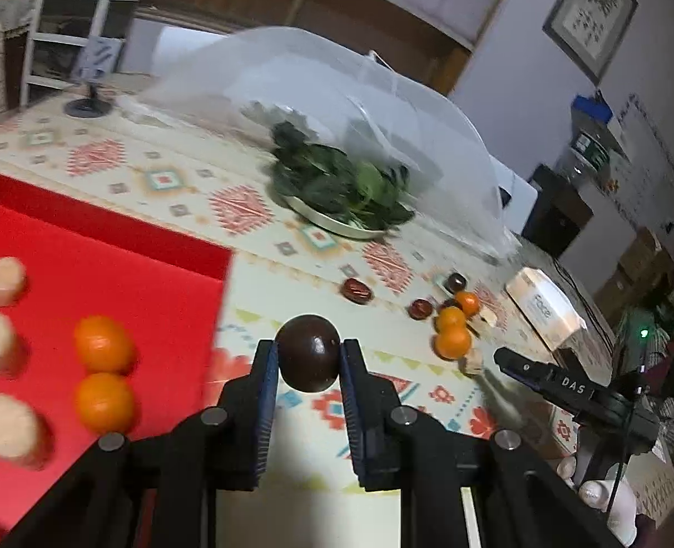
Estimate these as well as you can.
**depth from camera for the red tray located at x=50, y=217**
200 mm

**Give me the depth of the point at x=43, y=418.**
120 mm

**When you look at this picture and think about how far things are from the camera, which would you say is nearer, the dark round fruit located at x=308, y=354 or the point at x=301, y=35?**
the dark round fruit located at x=308, y=354

